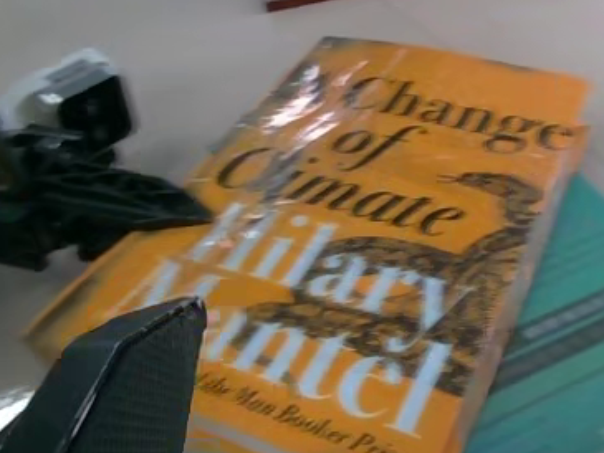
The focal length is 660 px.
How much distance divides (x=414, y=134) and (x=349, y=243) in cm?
7.8

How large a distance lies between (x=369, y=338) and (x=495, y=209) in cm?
8.7

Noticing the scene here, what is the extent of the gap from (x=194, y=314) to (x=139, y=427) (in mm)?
26

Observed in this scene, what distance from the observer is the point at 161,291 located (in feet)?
0.905

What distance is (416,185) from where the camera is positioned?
0.298 m

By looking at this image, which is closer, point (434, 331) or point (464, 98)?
point (434, 331)

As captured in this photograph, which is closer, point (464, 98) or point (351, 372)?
point (351, 372)

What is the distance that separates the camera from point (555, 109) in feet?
1.065

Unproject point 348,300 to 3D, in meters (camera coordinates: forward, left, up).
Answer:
(0.258, -0.019, -0.029)

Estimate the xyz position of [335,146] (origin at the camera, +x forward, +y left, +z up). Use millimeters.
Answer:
(324, -17, 39)

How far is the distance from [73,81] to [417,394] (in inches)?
8.94

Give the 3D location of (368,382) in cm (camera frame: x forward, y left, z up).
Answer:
(23.2, -2.4, -5.7)

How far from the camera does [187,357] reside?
0.099 metres

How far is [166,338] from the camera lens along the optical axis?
8.9cm

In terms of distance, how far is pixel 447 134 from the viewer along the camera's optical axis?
32.0 centimetres

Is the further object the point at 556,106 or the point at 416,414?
the point at 556,106

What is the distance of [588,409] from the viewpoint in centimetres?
24.9

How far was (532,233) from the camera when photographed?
0.897 ft

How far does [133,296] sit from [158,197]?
0.048 meters

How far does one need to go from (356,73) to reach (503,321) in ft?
0.563

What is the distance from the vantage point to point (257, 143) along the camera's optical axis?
0.335 m
